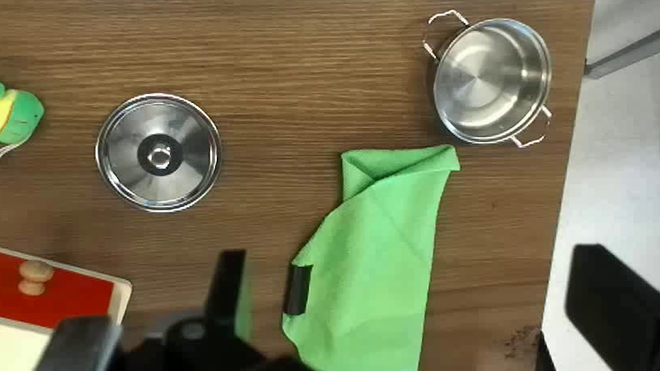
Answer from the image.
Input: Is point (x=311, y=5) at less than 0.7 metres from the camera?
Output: yes
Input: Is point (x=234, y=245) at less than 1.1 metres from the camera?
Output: yes
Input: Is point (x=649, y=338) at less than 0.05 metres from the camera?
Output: no
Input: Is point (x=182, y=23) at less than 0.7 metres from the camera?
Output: yes
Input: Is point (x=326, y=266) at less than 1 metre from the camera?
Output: yes
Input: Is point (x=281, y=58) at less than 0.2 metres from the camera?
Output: no
